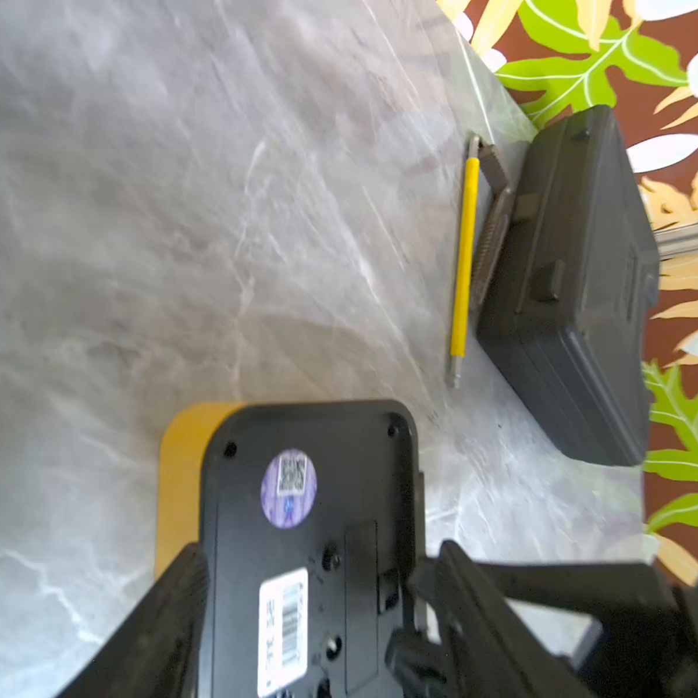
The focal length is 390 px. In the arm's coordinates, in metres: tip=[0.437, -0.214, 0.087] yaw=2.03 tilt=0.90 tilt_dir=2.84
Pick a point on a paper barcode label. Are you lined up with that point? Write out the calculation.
Paper barcode label: at (281, 650)
Where the gripper would land if lowered straight down: (246, 531)
Error right in the image ≈ 0.014 m
Error up in the image ≈ -0.038 m
Image right, in the arm's axes = (cos(yaw), sin(yaw)) = (cos(2.03), sin(2.03)) = (-0.443, 0.896)
Image up, in the arm's axes = (-sin(yaw), cos(yaw)) = (-0.896, -0.443)
Move = error right · image right + error up · image up = 0.014 · (-0.443, 0.896) + (-0.038) · (-0.896, -0.443) = (0.028, 0.029) m
New position = tip + move = (0.437, -0.214) + (0.028, 0.029) = (0.465, -0.185) m
Length of the move = √(0.028² + 0.029²) = 0.040 m
Lined up (within 0.02 m)? 0.040 ≥ 0.02, so no
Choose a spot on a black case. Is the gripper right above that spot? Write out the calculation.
Black case: at (576, 277)
Where the gripper would land if lowered straight down: (246, 531)
Error right in the image ≈ 0.220 m
Error up in the image ≈ 0.111 m
Image right, in the arm's axes = (cos(yaw), sin(yaw)) = (cos(2.03), sin(2.03)) = (-0.443, 0.896)
Image up, in the arm's axes = (-sin(yaw), cos(yaw)) = (-0.896, -0.443)
Move = error right · image right + error up · image up = 0.220 · (-0.443, 0.896) + 0.111 · (-0.896, -0.443) = (-0.197, 0.148) m
New position = tip + move = (0.437, -0.214) + (-0.197, 0.148) = (0.240, -0.066) m
Length of the move = √((-0.197)² + 0.148²) = 0.246 m
Lined up (within 0.02 m)? 0.246 ≥ 0.02, so no
